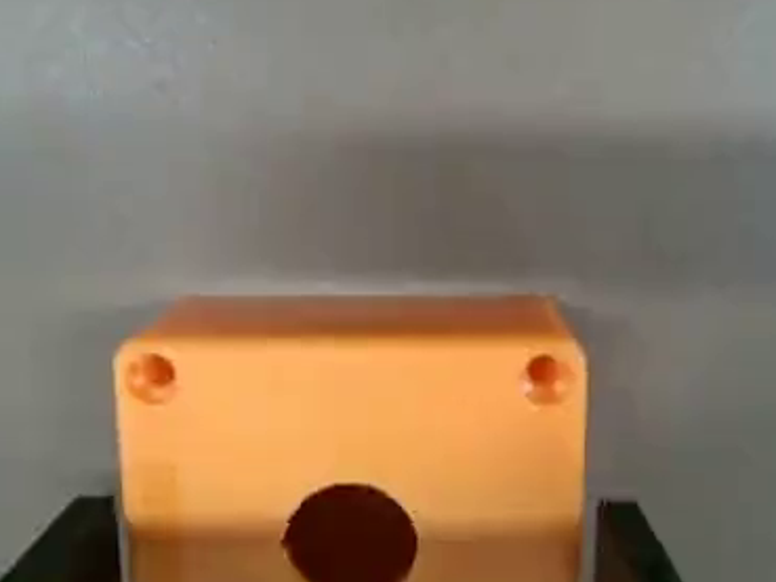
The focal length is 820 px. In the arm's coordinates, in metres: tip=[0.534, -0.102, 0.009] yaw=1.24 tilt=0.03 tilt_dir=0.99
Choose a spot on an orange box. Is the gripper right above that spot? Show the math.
Orange box: pixel (352, 469)
Spot straight below the gripper: (362, 513)
Gap right in the picture ≈ 0.000 m
Gap up in the picture ≈ 0.017 m
Picture right, in the arm's axes = (cos(yaw), sin(yaw)) = (cos(1.24), sin(1.24)) = (0.325, 0.946)
Picture up, in the arm's axes = (-sin(yaw), cos(yaw)) = (-0.946, 0.325)
Move = gap right × picture right + gap up × picture up = 0.000 × (0.325, 0.946) + 0.017 × (-0.946, 0.325) = (-0.016, 0.006) m
New position = tip + move = (0.534, -0.102) + (-0.016, 0.006) = (0.518, -0.096) m
Length of the move = √((-0.016)² + 0.006²) = 0.017 m
Lined up (within 0.02 m)? 0.017 < 0.02, so yes
